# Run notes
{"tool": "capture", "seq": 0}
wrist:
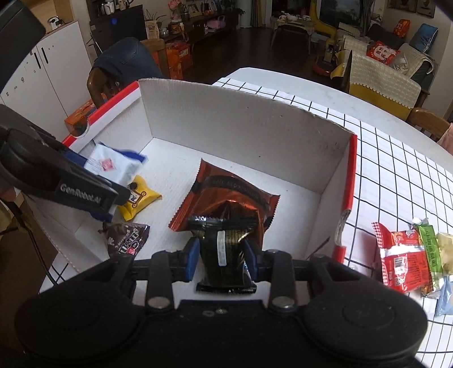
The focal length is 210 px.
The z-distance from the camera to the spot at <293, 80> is 0.445m.
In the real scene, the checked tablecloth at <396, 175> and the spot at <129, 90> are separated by 0.445m, point to point.
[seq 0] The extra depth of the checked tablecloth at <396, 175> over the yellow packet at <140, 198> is 0.039m.
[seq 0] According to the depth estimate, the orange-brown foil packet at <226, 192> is 0.180m from the camera.
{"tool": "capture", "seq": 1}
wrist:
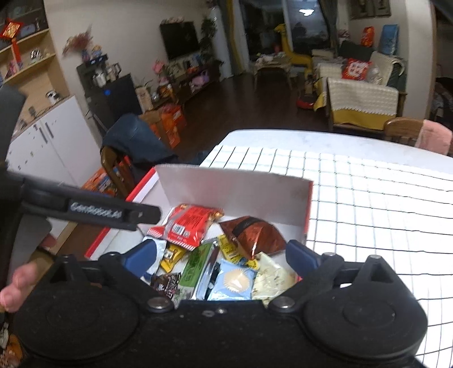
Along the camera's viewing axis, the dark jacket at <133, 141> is 0.792m out.
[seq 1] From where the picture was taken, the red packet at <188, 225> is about 0.338m away.
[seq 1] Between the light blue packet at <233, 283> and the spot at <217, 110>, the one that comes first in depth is the light blue packet at <233, 283>.
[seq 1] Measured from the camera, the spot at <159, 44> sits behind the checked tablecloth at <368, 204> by 2.239m.
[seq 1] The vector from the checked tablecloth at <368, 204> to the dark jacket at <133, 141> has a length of 0.822m.
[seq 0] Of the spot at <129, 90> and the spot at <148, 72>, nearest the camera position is the spot at <129, 90>.
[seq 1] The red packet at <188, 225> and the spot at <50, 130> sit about 1.699m from each other.
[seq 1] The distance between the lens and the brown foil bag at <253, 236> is 0.268m.
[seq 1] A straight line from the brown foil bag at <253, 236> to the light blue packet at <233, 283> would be 0.065m long.
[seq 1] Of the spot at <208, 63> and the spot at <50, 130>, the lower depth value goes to the spot at <50, 130>.
